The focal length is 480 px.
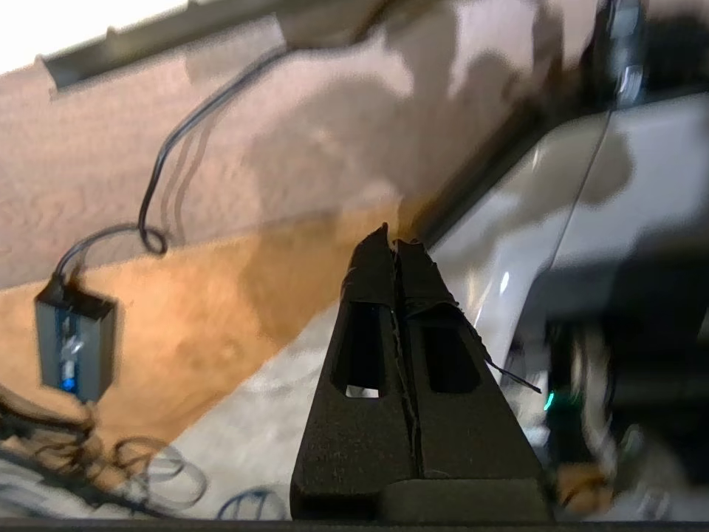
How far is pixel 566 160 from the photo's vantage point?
28.2 cm

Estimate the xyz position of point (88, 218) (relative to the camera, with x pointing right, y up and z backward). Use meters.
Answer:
(-0.369, 0.066, -0.663)

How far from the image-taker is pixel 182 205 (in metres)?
0.630

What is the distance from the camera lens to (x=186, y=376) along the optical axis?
32.41 inches

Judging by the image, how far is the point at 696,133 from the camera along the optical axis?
0.868 feet

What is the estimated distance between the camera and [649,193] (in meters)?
0.287

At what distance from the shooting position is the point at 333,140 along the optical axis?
55.5 cm

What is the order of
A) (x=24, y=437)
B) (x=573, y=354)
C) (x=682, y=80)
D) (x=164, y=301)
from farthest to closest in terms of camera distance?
(x=24, y=437)
(x=164, y=301)
(x=573, y=354)
(x=682, y=80)

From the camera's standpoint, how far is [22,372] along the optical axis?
880 millimetres

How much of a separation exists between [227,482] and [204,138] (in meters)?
0.748

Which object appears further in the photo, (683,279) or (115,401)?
(115,401)

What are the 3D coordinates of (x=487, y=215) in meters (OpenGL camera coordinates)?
(0.085, 0.032, -0.311)

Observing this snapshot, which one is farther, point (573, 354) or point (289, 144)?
point (289, 144)

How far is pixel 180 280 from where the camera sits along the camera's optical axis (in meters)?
0.703

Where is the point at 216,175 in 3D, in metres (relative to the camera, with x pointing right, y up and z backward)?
(-0.172, 0.113, -0.599)

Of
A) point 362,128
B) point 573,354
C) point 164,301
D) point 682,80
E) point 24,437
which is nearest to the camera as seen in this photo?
point 682,80

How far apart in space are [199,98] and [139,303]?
35.1cm

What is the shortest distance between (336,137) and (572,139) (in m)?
0.321

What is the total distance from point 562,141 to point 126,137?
50.8 centimetres

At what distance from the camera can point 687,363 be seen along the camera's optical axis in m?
0.406

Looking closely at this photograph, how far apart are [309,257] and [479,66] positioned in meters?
0.308

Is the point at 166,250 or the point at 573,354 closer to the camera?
the point at 573,354

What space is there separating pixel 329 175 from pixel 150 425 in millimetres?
655
